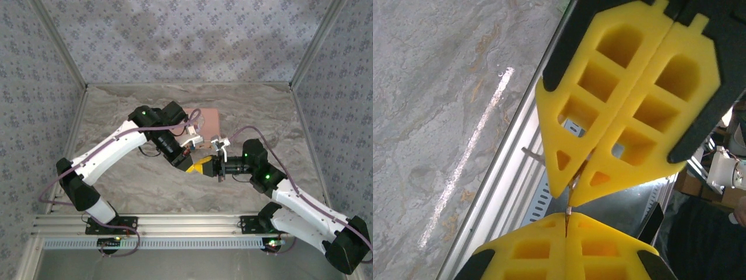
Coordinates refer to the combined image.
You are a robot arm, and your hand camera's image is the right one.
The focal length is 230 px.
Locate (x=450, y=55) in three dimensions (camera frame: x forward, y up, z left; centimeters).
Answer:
(27.5, 10.2, 13.1)

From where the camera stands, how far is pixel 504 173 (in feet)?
1.124

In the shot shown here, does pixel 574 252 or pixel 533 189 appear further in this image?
pixel 533 189

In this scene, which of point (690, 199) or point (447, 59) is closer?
point (447, 59)

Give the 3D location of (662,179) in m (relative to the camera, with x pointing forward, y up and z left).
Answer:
(0.663, -0.115, -0.304)

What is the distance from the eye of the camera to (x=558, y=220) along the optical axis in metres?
0.082

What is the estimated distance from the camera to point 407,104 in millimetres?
255

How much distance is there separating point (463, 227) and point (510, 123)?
0.159 meters

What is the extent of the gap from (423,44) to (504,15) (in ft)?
0.375

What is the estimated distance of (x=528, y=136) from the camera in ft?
1.186

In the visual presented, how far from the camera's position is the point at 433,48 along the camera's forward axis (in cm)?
26.3

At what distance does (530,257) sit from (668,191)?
723 millimetres

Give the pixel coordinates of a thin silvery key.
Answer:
(568,210)

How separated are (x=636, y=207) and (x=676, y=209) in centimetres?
41.0

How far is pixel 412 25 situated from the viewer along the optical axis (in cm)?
24.8

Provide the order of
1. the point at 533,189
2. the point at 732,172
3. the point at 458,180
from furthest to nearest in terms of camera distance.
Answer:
the point at 732,172 → the point at 533,189 → the point at 458,180

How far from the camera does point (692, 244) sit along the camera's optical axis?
0.779 metres

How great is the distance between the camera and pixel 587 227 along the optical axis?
7.8cm
